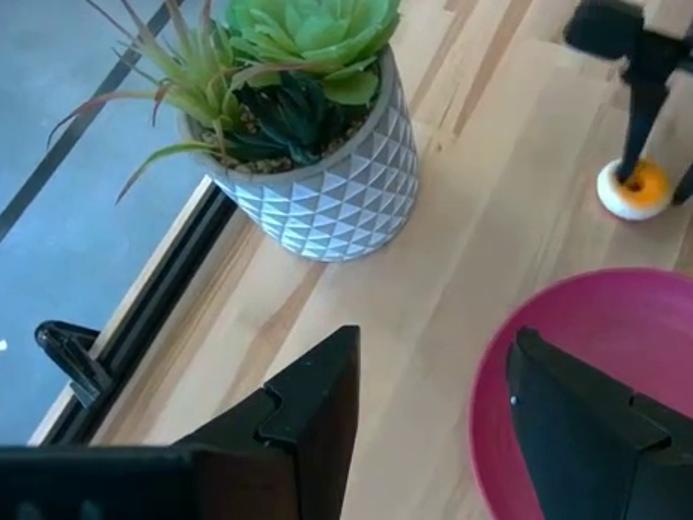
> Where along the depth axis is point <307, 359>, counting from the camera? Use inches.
3.4 in
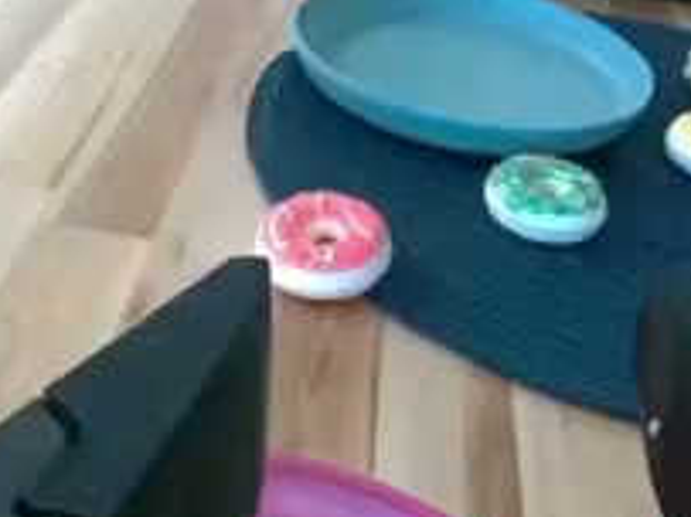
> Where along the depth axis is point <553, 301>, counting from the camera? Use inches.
16.5 in
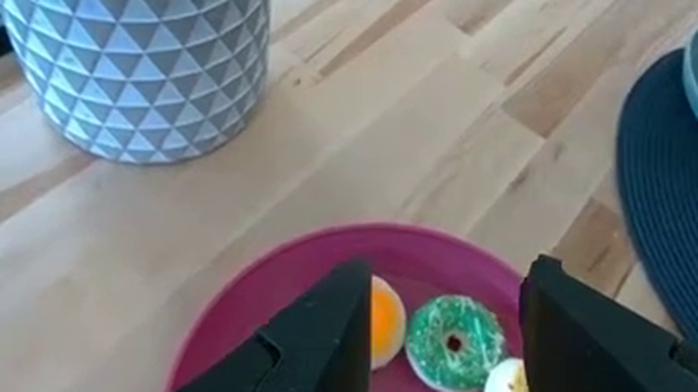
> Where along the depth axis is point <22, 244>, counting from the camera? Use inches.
12.9 in
